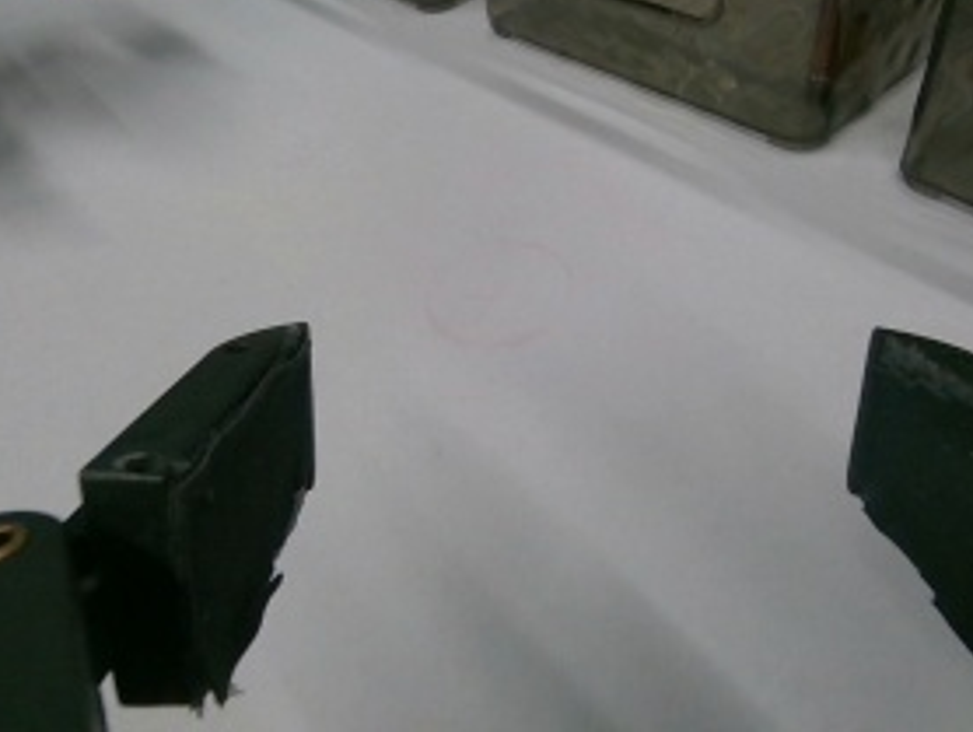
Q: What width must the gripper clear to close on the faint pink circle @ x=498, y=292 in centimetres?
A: 3.8
